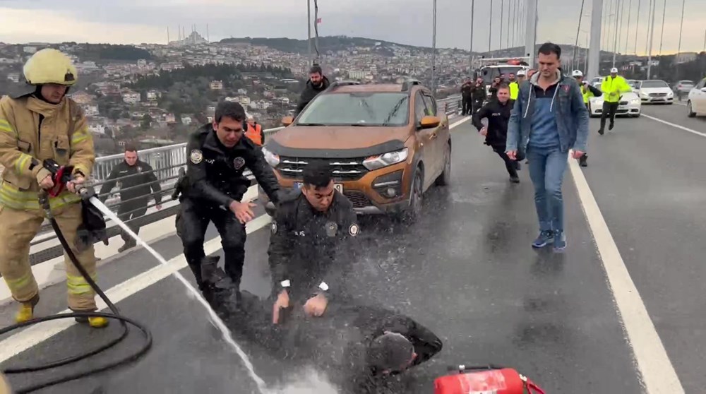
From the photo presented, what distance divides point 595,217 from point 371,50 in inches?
658

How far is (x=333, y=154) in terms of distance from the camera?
728 cm

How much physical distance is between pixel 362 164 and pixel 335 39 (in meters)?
12.2

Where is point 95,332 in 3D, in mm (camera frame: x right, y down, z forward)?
(-1876, 986, 4527)

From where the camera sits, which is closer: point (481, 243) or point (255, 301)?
point (255, 301)

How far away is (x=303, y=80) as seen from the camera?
593 inches

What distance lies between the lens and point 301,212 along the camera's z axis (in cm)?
404

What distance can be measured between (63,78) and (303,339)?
240 centimetres

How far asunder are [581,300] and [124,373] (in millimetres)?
3531

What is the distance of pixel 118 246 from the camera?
7.35m

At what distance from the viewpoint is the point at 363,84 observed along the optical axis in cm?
986

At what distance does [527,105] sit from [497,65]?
3266 cm

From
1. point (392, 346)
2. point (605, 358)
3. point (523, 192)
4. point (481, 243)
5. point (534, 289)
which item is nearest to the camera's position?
point (392, 346)

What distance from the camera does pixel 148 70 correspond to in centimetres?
973

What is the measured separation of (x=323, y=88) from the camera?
439 inches

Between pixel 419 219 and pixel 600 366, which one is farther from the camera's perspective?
pixel 419 219

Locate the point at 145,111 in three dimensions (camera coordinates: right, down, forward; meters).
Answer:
(-2.96, -1.21, 8.85)

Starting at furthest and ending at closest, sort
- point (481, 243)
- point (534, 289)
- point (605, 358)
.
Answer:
1. point (481, 243)
2. point (534, 289)
3. point (605, 358)

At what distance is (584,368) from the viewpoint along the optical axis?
12.7 ft

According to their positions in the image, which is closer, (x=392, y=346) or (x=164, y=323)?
(x=392, y=346)

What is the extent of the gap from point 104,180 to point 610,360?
613cm

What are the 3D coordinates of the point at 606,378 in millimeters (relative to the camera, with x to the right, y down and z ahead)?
(1532, 1096, 3758)

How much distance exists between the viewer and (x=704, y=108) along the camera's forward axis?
25750 millimetres
